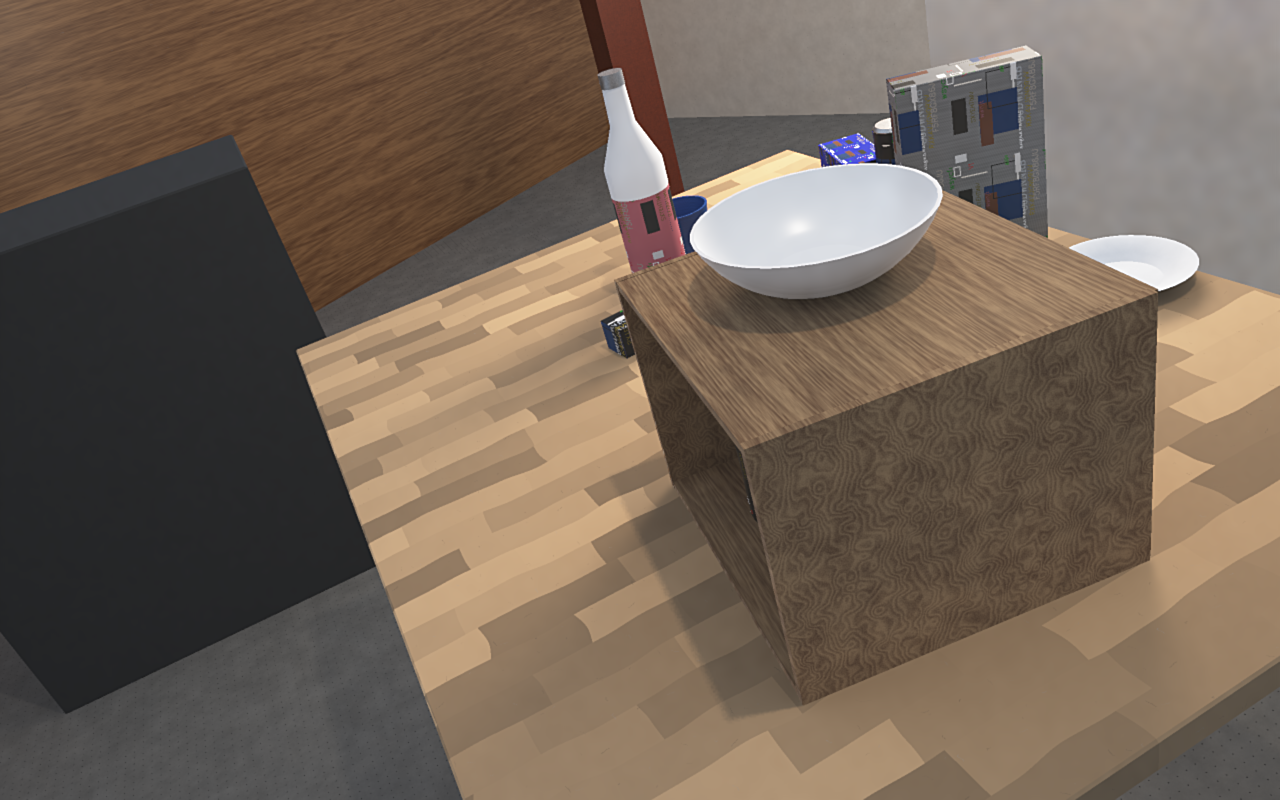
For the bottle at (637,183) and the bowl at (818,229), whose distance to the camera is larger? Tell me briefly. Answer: The bottle is farther.
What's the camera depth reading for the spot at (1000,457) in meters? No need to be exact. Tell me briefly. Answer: Close to 0.63 m.
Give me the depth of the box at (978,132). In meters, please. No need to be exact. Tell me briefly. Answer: I'd say 1.10 m.
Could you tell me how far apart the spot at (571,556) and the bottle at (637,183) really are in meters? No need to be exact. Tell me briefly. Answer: Close to 0.52 m.
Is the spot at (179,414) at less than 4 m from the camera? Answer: yes
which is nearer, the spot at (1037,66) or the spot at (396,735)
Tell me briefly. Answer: I'd say the spot at (1037,66).
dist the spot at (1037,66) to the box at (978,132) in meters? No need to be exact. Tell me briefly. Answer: Looks like 0.09 m.
